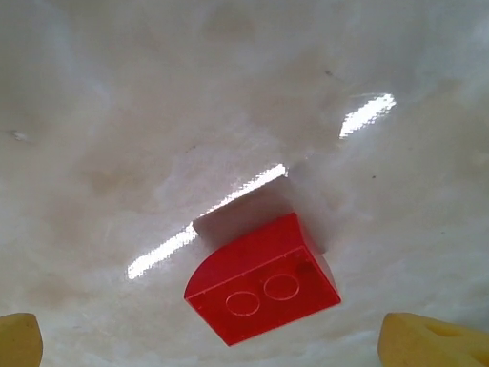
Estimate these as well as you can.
- does the gripper need to shift right to line up with the red lego brick
- Yes
- Going 0.84 inches along the direction the fingers point: short of the red lego brick still?
- Yes
